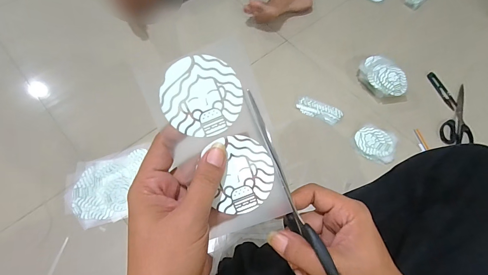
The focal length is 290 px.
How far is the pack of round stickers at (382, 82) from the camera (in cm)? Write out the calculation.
Edges: (362, 60), (405, 100)
Physical size ~ 15.0 cm
Size in the image = sqrt((405 - 362)**2 + (100 - 60)**2) = 59 px
Depth = focal length * physical size / size in the image = 290 * 15.0 / 59 = 73.7 cm
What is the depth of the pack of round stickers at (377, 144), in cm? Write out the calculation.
Edges: (353, 137), (395, 149)
Physical size ~ 10.2 cm
Size in the image = sqrt((395 - 353)**2 + (149 - 137)**2) = 44 px
Depth = focal length * physical size / size in the image = 290 * 10.2 / 44 = 67.2 cm
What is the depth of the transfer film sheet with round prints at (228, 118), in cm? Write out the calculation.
Edges: (191, 52), (251, 227)
Physical size ~ 16.0 cm
Size in the image = sqrt((251 - 191)**2 + (227 - 52)**2) = 185 px
Depth = focal length * physical size / size in the image = 290 * 16.0 / 185 = 25.1 cm
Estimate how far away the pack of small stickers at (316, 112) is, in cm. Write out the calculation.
Edges: (297, 102), (341, 119)
Physical size ~ 11.5 cm
Size in the image = sqrt((341 - 297)**2 + (119 - 102)**2) = 47 px
Depth = focal length * physical size / size in the image = 290 * 11.5 / 47 = 71.0 cm
